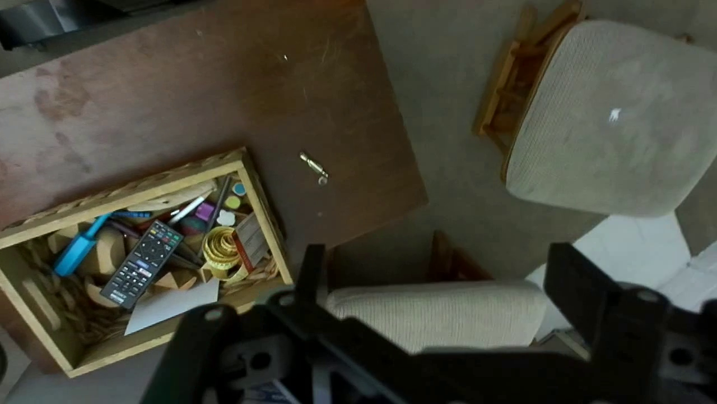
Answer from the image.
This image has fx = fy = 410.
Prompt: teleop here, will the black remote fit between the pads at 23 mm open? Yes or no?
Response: no

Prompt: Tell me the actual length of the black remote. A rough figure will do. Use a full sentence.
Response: The actual length of the black remote is close to 136 mm.

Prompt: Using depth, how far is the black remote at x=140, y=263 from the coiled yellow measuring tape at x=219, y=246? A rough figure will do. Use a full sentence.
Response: The black remote and the coiled yellow measuring tape sit about 113 mm from each other.

